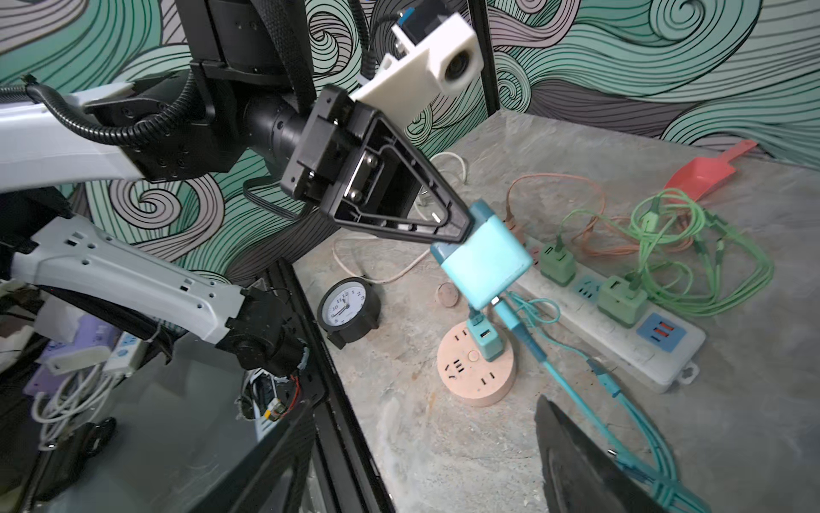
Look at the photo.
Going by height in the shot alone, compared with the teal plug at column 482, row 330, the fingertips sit lower.
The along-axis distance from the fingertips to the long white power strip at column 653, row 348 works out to 0.172 meters.
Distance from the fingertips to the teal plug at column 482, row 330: 0.263 meters.
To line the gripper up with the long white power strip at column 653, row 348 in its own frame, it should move 0.254 meters right and 0.141 meters down.
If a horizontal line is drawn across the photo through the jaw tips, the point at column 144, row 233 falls above it.
